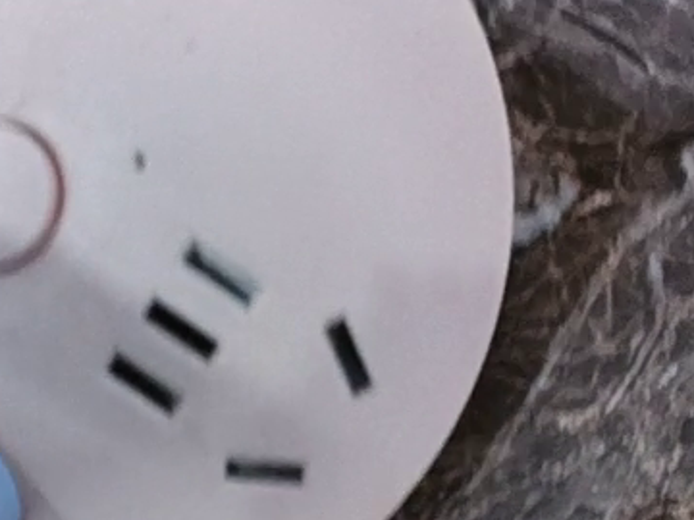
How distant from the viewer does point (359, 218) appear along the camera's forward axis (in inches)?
2.38

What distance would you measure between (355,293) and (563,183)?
4.9 cm

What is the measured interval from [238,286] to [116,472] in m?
0.02

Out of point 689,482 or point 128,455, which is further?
point 689,482

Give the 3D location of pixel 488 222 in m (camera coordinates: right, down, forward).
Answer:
(0.014, -0.004, 0.063)

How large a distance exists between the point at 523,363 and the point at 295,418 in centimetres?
4.7

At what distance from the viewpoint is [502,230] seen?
6.3 cm

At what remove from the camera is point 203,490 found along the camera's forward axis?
59 millimetres

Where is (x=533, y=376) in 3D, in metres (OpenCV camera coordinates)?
(0.028, 0.017, 0.095)

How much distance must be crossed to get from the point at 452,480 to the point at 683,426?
4.3cm

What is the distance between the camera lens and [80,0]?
0.183 ft

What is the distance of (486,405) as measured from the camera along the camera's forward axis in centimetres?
9.4

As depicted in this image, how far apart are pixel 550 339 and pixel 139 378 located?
62mm

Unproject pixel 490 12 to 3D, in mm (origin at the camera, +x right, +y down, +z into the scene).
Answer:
(22, -37, 93)

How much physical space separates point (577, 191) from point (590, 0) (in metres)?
0.03

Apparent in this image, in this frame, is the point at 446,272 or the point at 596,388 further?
the point at 596,388

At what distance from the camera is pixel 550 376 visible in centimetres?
9.6

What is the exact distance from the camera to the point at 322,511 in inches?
2.38

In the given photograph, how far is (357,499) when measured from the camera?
2.41 inches

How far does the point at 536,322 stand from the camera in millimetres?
95

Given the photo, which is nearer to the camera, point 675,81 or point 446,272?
point 446,272
